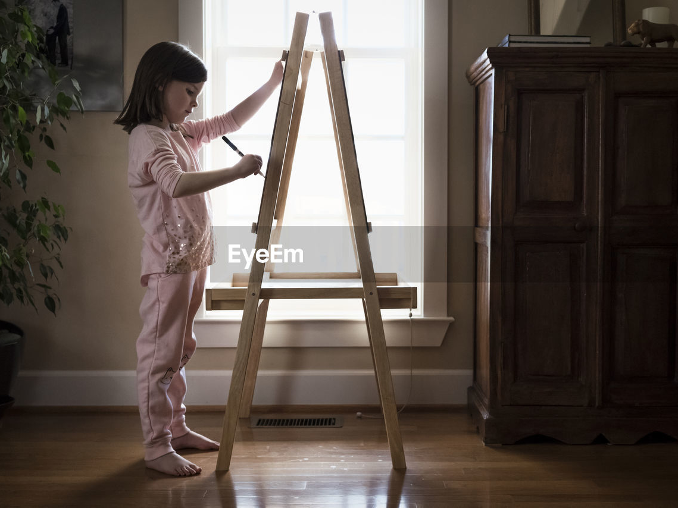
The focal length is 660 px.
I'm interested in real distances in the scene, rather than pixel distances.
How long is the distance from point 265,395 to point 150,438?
780 mm

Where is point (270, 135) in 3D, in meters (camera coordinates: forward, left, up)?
(2.97, 0.31, 0.53)

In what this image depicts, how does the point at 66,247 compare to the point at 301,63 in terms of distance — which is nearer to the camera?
the point at 301,63

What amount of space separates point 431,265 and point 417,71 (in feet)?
2.86

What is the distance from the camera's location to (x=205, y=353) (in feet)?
9.52

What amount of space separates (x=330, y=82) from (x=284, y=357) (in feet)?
4.23

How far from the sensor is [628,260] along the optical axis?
2474mm

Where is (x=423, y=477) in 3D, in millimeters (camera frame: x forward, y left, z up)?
(2159, -276, -730)

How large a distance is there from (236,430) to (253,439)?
0.14 meters

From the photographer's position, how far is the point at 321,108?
2.99 metres

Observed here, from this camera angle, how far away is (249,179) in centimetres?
299

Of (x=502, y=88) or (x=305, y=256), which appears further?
(x=305, y=256)

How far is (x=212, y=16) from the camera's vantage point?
287 centimetres

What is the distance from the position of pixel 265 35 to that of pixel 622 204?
1666 mm

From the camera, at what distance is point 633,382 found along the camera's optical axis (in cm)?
249

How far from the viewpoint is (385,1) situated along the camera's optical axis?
297 cm

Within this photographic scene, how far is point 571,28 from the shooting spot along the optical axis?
2.84 metres

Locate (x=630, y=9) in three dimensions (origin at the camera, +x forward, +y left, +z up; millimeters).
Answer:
(2849, -1246, 1049)

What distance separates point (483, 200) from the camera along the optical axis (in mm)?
2680

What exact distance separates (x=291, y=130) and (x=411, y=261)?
0.92 metres
